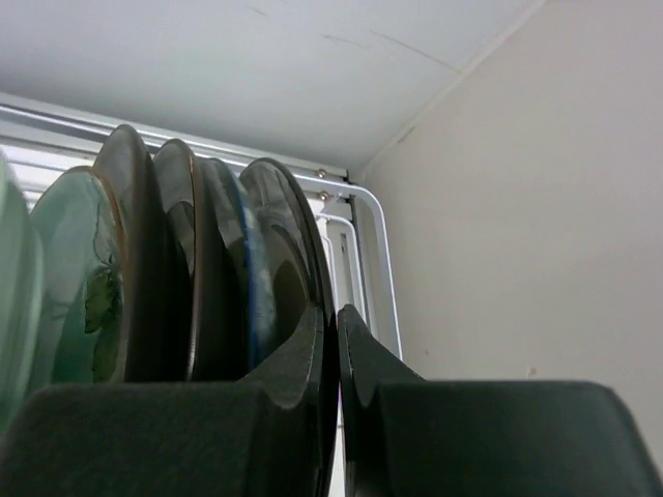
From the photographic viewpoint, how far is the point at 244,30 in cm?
32.5

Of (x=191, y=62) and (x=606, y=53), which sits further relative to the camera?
(x=191, y=62)

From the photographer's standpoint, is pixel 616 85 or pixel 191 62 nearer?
pixel 616 85

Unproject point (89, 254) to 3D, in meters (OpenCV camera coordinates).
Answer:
(-0.088, 0.000, 0.143)

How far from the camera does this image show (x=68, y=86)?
345 millimetres

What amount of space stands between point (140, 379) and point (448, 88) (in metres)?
0.394

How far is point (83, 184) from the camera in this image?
15.4 cm

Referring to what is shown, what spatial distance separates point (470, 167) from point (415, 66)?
0.355ft

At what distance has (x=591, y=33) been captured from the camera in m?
0.294

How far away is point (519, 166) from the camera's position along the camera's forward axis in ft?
1.108

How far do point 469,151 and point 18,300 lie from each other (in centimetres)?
35.7

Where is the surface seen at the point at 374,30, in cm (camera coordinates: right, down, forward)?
(3.0, -18.8, 34.0)

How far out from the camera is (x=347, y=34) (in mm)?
340

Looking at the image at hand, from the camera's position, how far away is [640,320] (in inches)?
10.17

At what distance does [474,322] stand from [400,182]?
7.14 inches

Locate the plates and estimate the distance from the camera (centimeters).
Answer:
[206, 281], 13.0 centimeters

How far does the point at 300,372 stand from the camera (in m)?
0.085

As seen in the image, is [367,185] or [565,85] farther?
[367,185]
